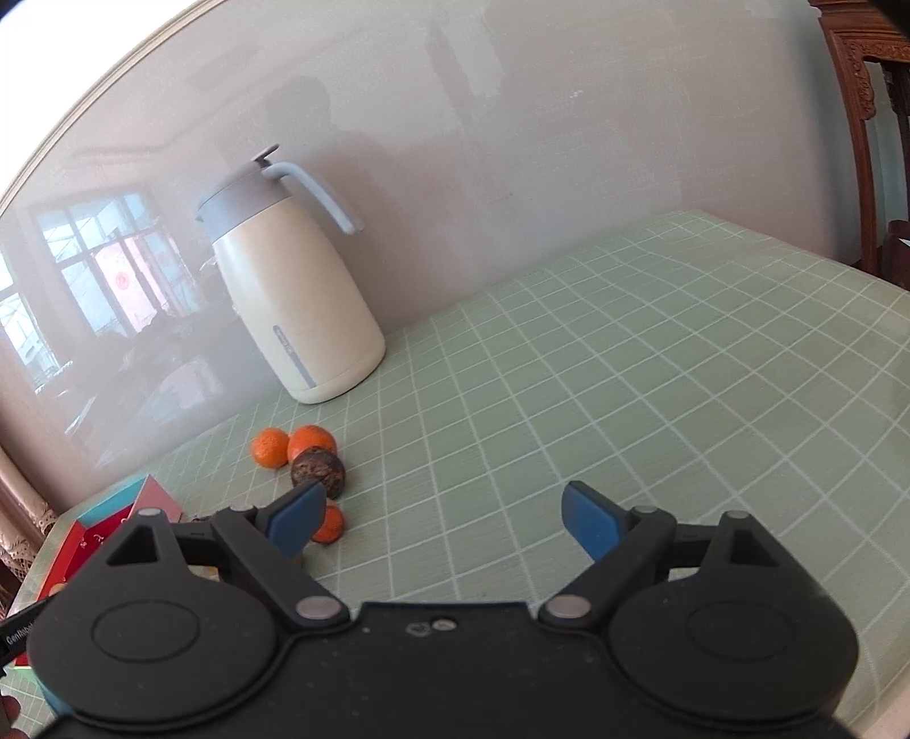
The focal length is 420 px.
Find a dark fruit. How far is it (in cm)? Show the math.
Location: (317, 463)
Edges: (292, 462), (345, 479)
Size in pixels = √((345 − 292)² + (479 − 462)²) = 56 px
Actual size ≈ 4.2 cm
Depth = focal length × actual size ÷ size in pixels = 420 × 4.2 ÷ 56 = 31.5 cm
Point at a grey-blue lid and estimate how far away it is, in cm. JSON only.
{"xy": [244, 193], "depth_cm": 35.3}
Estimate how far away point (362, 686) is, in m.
0.041
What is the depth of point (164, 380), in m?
0.544
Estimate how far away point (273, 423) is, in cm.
47.0
